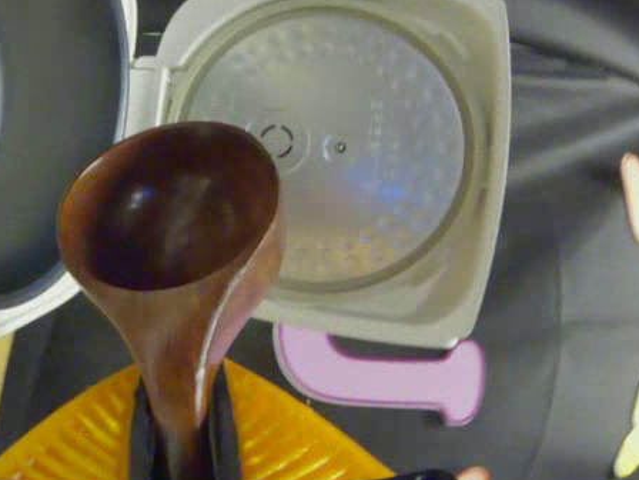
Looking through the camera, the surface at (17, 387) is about 493 mm away.
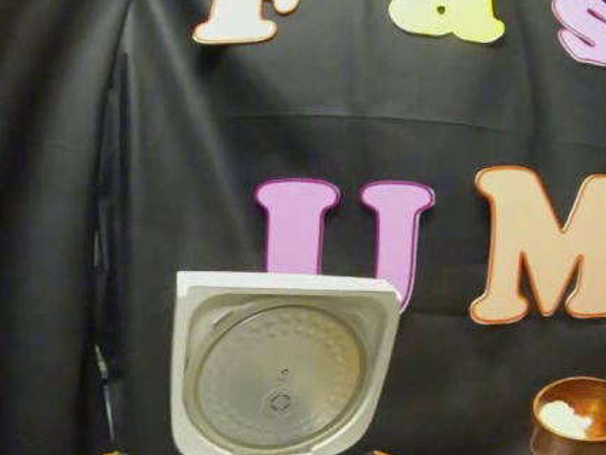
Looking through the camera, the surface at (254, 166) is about 837 mm away.
